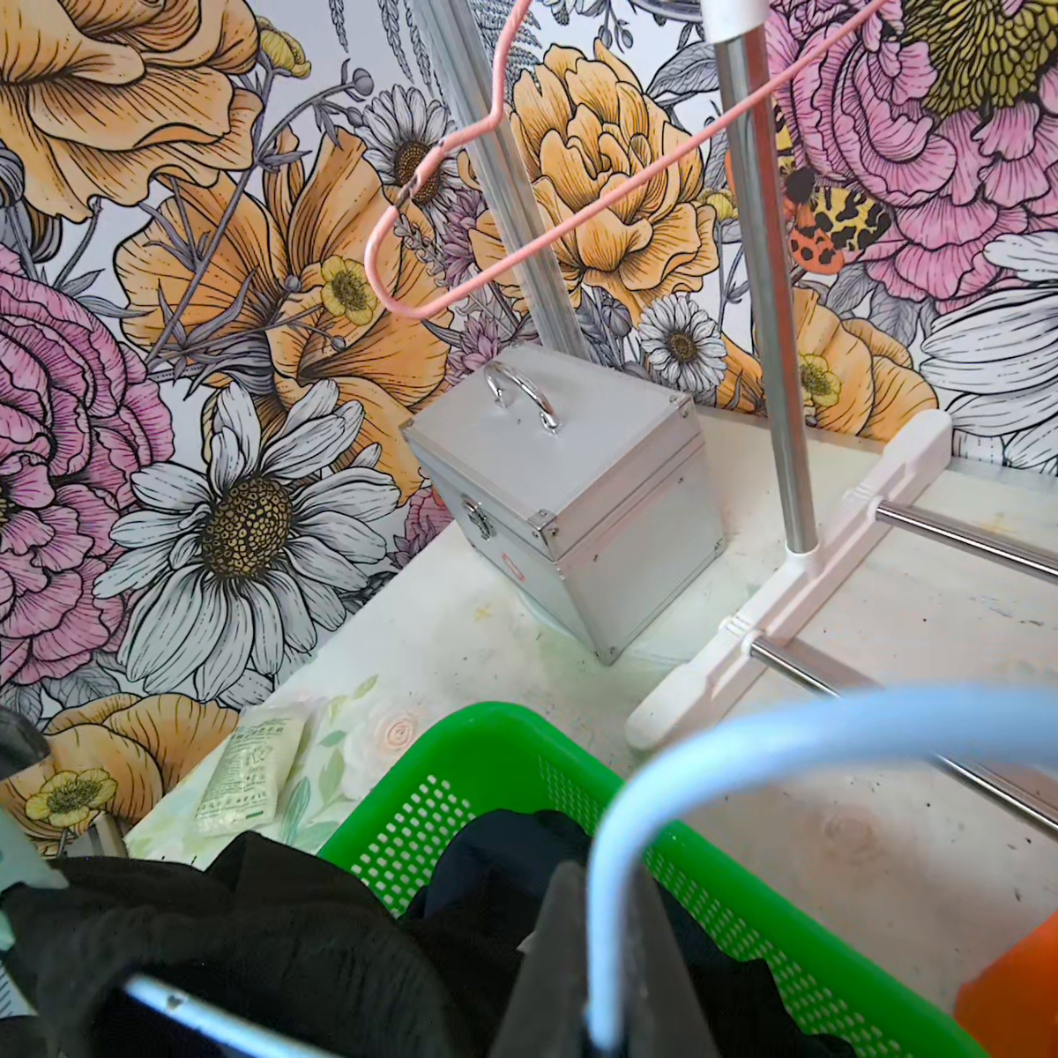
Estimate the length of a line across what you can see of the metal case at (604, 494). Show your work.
True size: about 27.5 cm
Edge pixels: (477, 372), (691, 578)
Size in pixels = sqrt((691 - 477)^2 + (578 - 372)^2) = 297 px
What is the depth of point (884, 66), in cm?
40.7
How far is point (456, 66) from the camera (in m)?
0.613
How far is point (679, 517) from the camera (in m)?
0.495
